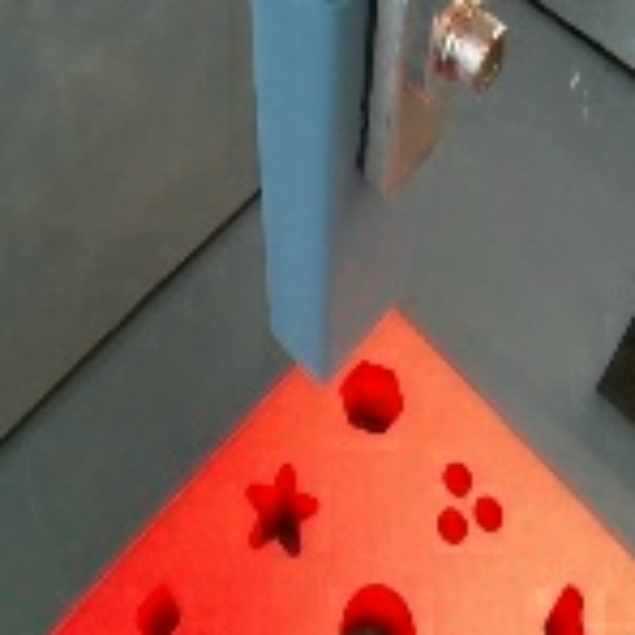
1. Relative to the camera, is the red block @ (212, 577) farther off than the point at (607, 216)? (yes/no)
no
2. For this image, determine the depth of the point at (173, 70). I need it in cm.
41.9 cm
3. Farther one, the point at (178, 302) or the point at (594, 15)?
the point at (594, 15)
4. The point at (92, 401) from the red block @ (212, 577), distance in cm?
14.3 cm
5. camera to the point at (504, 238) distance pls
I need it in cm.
49.4 cm
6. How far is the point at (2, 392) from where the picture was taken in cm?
40.1 cm
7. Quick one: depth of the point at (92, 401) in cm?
43.1 cm
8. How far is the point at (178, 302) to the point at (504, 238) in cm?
23.8 cm
